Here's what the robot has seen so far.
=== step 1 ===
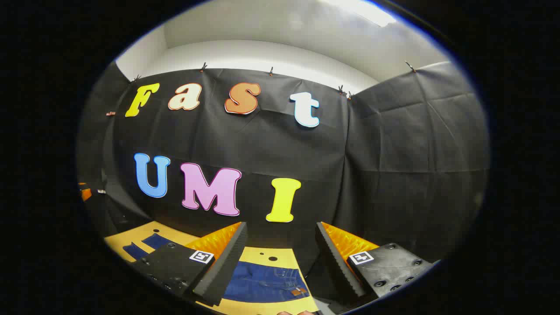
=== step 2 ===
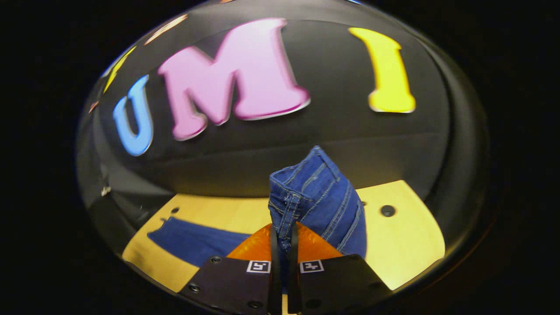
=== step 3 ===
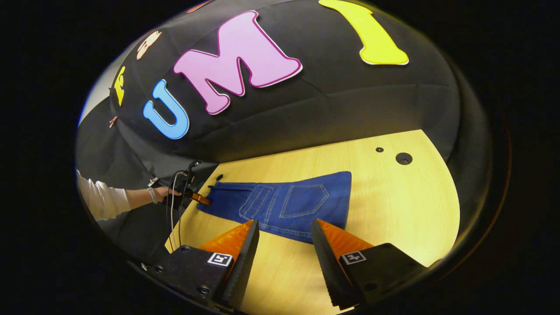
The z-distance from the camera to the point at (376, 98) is 12.2 inches.
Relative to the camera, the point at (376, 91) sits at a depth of 11.5 inches.
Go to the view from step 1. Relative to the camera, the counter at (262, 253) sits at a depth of 28.2 inches.
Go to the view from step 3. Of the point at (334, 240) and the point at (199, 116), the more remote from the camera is the point at (199, 116).
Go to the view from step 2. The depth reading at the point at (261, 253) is 3.1 inches.
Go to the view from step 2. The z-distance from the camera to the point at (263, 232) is 4.6 inches.
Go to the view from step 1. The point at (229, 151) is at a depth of 31.9 inches.
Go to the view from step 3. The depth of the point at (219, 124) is 19.7 inches.
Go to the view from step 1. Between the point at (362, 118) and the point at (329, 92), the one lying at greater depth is the point at (329, 92).
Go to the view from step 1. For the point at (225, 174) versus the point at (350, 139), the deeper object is the point at (350, 139).
